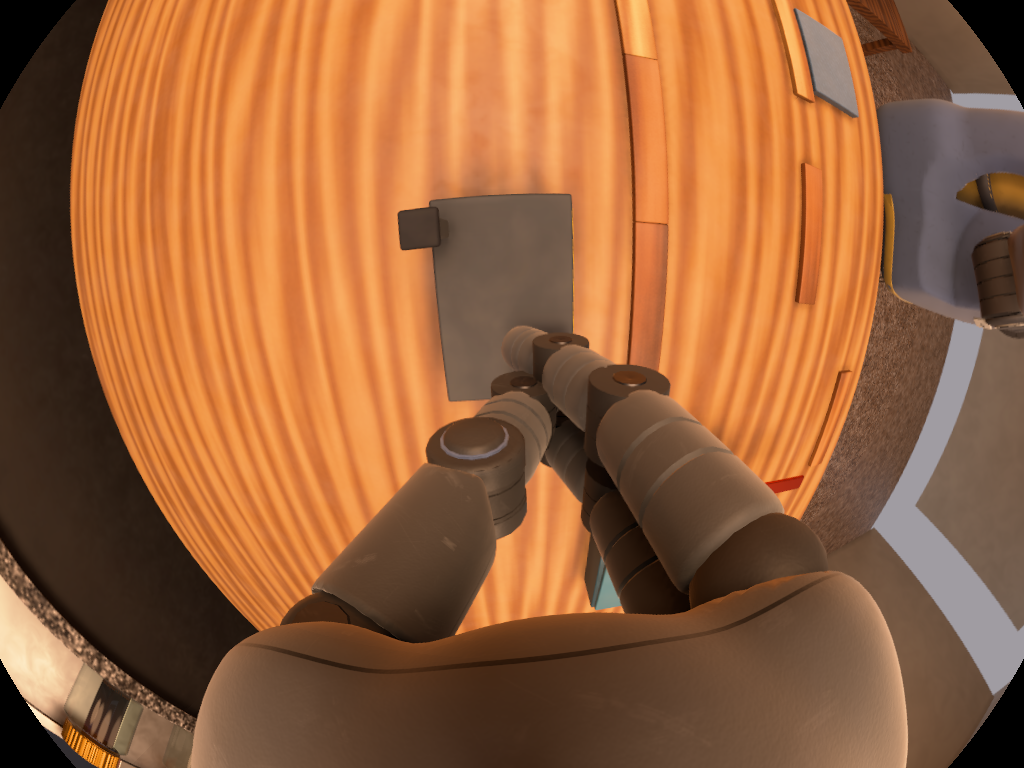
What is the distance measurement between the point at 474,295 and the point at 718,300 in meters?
0.222

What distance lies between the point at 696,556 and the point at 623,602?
3.8cm

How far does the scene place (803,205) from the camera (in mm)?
233

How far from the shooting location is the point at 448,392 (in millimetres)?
247

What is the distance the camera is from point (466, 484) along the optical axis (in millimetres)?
76

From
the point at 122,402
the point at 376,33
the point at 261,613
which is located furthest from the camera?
the point at 261,613

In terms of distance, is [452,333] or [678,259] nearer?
[452,333]

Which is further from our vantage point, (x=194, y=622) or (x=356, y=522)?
(x=194, y=622)

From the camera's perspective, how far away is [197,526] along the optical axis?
14.85 inches

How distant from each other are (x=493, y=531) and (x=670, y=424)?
0.150 feet

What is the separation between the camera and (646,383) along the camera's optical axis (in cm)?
8.9

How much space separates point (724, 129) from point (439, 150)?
24.7cm

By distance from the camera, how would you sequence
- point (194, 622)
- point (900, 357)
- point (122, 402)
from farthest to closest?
point (900, 357) → point (194, 622) → point (122, 402)

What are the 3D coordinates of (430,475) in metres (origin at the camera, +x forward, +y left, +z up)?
(0.078, 0.019, -0.021)

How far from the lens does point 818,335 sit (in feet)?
0.970

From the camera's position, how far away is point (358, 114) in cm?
20.0

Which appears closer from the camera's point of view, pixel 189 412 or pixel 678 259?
pixel 678 259

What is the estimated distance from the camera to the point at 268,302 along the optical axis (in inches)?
10.09

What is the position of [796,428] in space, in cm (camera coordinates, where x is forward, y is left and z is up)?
(34.7, -36.9, -5.8)

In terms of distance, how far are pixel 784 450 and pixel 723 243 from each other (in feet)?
0.964

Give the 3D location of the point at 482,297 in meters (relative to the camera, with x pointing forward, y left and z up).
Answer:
(0.220, 0.019, 0.056)

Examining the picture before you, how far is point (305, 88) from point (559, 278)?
273 mm

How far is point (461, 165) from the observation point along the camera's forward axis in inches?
8.89
